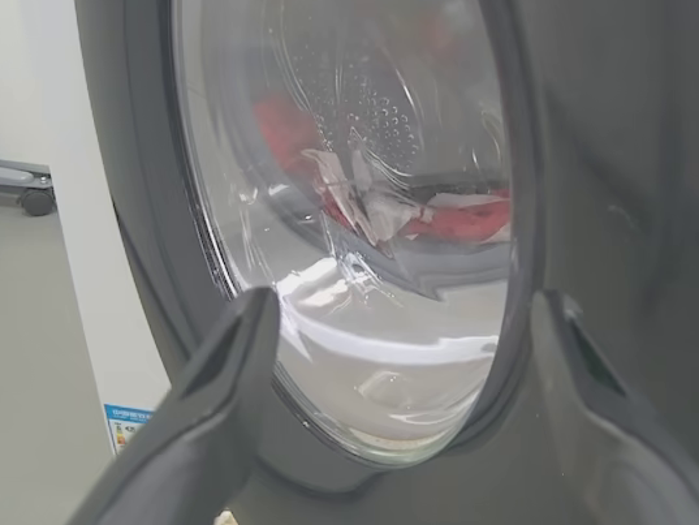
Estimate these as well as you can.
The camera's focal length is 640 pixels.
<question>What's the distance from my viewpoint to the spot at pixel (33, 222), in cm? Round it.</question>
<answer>105 cm</answer>
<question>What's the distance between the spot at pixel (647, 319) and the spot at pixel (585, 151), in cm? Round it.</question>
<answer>3 cm</answer>
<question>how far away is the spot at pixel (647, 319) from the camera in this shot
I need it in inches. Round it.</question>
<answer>4 in</answer>
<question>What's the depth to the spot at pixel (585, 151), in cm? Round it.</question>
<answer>11 cm</answer>
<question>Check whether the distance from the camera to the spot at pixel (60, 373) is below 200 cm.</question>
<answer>yes</answer>
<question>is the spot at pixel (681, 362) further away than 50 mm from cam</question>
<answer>yes</answer>
